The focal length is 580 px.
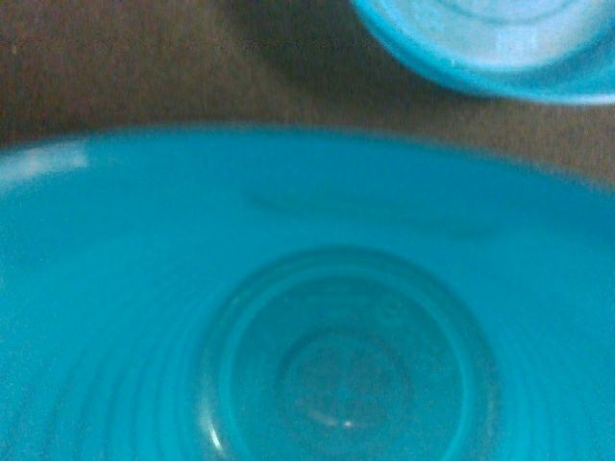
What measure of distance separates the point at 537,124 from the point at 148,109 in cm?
10.6

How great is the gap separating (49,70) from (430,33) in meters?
0.103

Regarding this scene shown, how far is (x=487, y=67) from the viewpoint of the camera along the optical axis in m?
0.157

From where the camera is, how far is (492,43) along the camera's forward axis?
0.157 meters

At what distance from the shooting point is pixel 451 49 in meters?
0.157

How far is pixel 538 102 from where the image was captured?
0.160m

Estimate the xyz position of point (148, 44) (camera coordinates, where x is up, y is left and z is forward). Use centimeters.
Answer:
(5.1, 4.3, 16.0)

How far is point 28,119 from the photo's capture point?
6.30 inches

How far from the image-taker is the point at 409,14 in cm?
15.7

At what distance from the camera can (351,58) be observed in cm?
15.9

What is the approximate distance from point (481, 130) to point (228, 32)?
74 millimetres

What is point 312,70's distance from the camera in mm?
159

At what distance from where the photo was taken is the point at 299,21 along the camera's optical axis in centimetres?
15.9

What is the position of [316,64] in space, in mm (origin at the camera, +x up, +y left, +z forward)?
(45, -2, 159)

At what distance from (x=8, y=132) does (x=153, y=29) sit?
0.048m

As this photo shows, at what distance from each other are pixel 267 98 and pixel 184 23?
30 millimetres

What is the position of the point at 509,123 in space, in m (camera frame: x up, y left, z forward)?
(0.029, -0.054, 0.159)

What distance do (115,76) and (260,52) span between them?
0.131 feet
